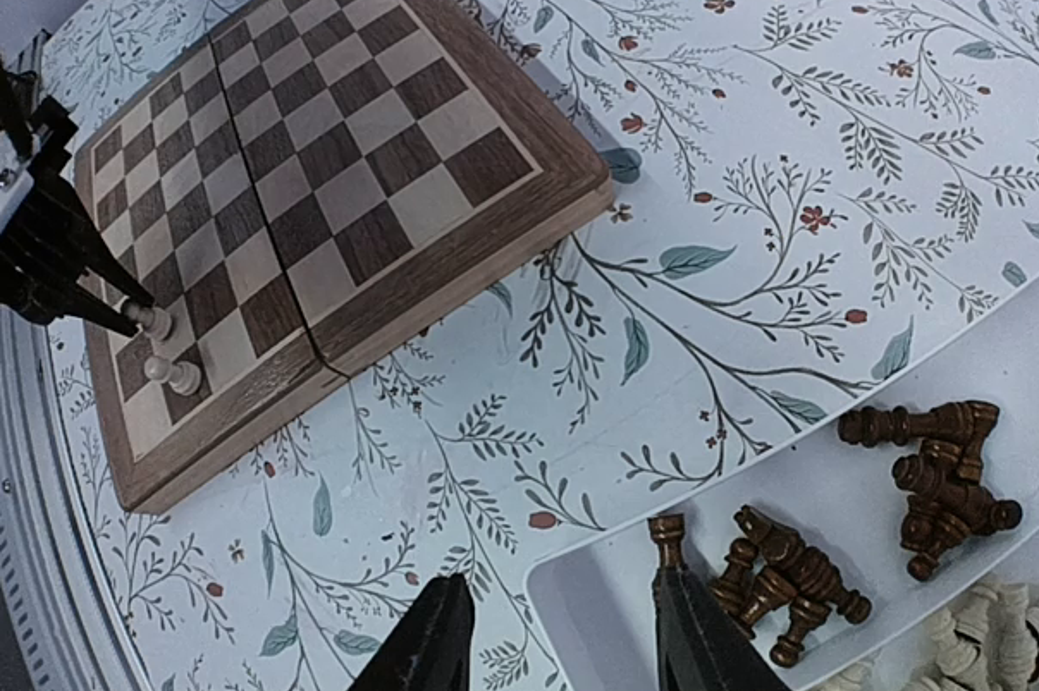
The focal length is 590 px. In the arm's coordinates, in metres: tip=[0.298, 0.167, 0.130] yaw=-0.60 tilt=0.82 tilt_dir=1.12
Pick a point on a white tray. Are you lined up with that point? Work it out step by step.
White tray: at (1019, 356)
Going straight down, the gripper lands at: (613, 554)
Offset right in the image ≈ 0.182 m
Offset up in the image ≈ 0.059 m
Image right, in the arm's axes = (cos(yaw), sin(yaw)) = (cos(-0.60), sin(-0.60)) = (0.825, -0.565)
Image up, in the arm's axes = (-sin(yaw), cos(yaw)) = (0.565, 0.825)
Move = offset right × image right + offset up × image up = 0.182 × (0.825, -0.565) + 0.059 × (0.565, 0.825) = (0.183, -0.054) m
Goal = tip + move = (0.298, 0.167) + (0.183, -0.054) = (0.481, 0.113) m
Distance to move = √(0.183² + (-0.054)²) = 0.191 m
Lined up (within 0.02 m)? 0.191 ≥ 0.02, so no
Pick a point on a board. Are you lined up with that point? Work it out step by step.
Board: at (338, 167)
Going straight down, the gripper lands at: (613, 554)
Offset right in the image ≈ -0.120 m
Offset up in the image ≈ 0.171 m
Image right, in the arm's axes = (cos(yaw), sin(yaw)) = (cos(-0.60), sin(-0.60)) = (0.825, -0.565)
Image up, in the arm's axes = (-sin(yaw), cos(yaw)) = (0.565, 0.825)
Move = offset right × image right + offset up × image up = -0.120 × (0.825, -0.565) + 0.171 × (0.565, 0.825) = (-0.002, 0.209) m
Goal = tip + move = (0.298, 0.167) + (-0.002, 0.209) = (0.296, 0.376) m
Distance to move = √((-0.002)² + 0.209²) = 0.209 m
Lined up (within 0.02 m)? 0.209 ≥ 0.02, so no
